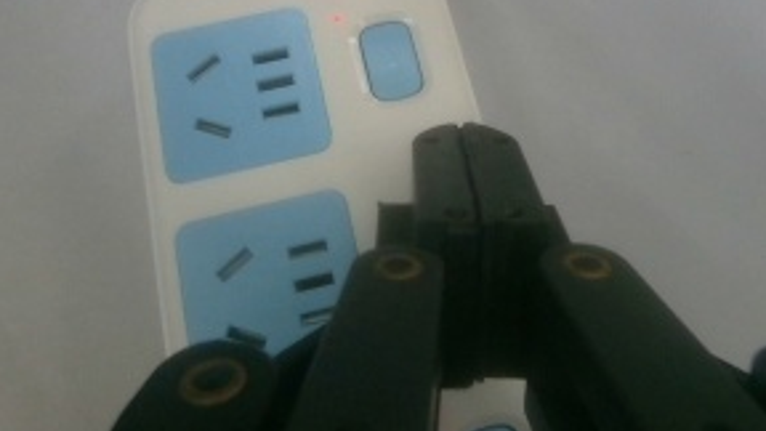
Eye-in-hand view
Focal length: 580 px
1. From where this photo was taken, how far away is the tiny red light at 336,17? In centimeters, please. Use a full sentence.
The estimated depth of the tiny red light at 336,17 from the camera is 12.8 cm.
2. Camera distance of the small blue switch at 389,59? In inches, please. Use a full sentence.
Along the camera's viewing axis, the small blue switch at 389,59 is 4.9 in out.
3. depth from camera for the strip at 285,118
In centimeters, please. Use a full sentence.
The strip at 285,118 is at a depth of 12.1 cm.
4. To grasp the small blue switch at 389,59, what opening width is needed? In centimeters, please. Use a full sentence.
Side to side, the width of the small blue switch at 389,59 is about 1.1 cm.
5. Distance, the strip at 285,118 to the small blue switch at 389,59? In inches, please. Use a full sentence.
The strip at 285,118 and the small blue switch at 389,59 are 1.0 in apart.
